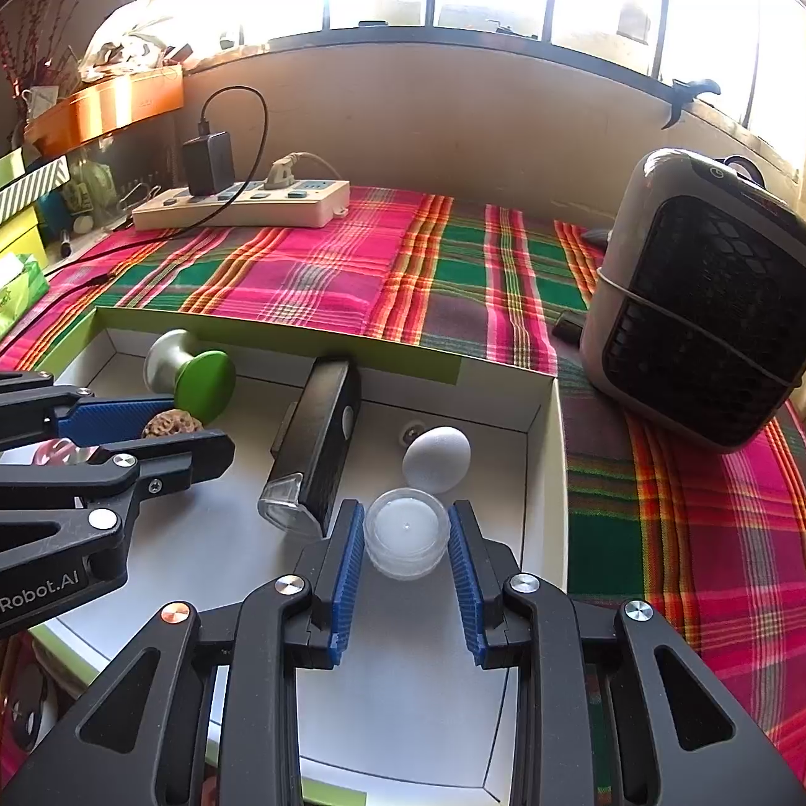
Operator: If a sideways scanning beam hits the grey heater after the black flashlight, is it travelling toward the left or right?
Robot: Right
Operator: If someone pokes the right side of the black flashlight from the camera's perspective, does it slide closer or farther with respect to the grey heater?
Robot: Farther
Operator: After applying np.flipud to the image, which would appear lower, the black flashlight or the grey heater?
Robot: The grey heater
